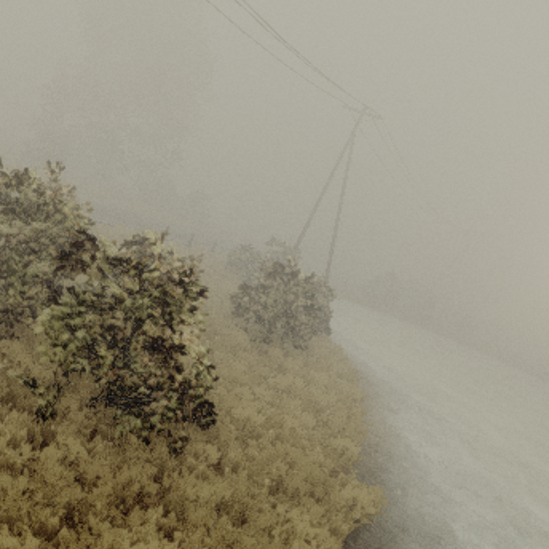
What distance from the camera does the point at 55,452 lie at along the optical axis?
601 cm

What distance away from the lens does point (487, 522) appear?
1104cm

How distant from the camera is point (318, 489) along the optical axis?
855cm

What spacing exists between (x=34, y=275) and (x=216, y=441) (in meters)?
4.17

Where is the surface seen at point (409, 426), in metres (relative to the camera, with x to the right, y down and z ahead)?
(4.13, 4.79, 15.62)

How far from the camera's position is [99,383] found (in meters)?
6.52

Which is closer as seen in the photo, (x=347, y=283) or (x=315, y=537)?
(x=315, y=537)

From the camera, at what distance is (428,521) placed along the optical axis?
31.9 feet

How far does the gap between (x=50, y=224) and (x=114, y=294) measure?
299cm

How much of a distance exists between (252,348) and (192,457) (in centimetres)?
793

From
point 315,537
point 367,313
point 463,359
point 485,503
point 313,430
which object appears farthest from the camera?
point 367,313

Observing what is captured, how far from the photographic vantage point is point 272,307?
55.2ft

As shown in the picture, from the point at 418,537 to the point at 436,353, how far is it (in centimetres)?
3065

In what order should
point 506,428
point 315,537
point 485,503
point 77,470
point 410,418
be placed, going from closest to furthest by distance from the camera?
point 77,470 → point 315,537 → point 485,503 → point 410,418 → point 506,428

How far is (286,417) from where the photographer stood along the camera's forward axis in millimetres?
10087

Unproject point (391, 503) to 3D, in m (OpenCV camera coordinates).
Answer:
(2.29, 4.54, 9.73)

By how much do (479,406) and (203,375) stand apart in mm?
21531

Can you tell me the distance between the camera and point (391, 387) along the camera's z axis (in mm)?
19999

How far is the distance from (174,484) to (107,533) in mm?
2091

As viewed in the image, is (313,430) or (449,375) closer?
(313,430)

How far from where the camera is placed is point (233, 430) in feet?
29.5

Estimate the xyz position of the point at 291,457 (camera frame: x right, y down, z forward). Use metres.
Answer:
(0.28, 3.19, 8.52)

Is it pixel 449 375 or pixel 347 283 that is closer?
pixel 449 375
